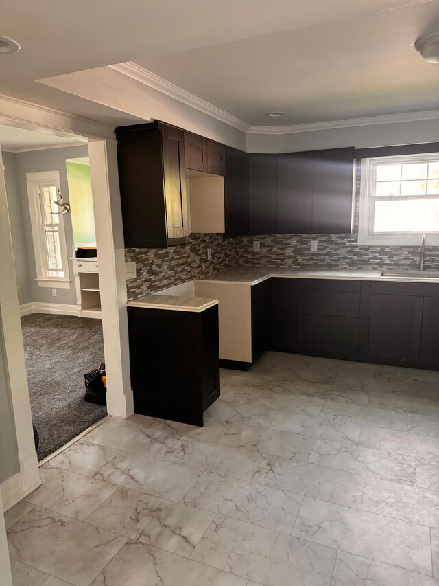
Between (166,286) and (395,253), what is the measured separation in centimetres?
249

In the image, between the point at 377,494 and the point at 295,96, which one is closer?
the point at 377,494

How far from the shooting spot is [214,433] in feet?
9.62

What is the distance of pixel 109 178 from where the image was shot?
9.49 ft

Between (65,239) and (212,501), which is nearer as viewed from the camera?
(212,501)

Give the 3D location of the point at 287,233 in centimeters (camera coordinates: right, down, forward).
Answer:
(76, -67, 462)

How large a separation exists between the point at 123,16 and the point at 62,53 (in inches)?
16.4

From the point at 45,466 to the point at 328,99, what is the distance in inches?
138

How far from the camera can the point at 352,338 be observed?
4.19 m

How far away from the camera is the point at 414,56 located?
8.44ft

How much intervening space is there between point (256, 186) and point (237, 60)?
80.9 inches

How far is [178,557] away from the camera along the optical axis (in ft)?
6.19

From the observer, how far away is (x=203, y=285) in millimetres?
4074

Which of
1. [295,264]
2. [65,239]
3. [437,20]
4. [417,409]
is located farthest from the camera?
[65,239]

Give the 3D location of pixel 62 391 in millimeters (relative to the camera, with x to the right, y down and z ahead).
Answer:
(-1427, 889, 3752)

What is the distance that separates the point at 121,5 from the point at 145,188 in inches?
67.5

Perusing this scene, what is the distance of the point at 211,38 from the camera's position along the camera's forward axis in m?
1.50

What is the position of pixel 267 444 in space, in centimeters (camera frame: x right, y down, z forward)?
(32, 102, 277)

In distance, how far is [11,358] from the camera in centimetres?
224

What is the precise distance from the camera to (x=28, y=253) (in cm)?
655

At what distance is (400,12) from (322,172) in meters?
2.41

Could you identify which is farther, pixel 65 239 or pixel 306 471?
pixel 65 239

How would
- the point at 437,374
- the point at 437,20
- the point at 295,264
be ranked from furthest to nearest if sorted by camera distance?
the point at 295,264
the point at 437,374
the point at 437,20
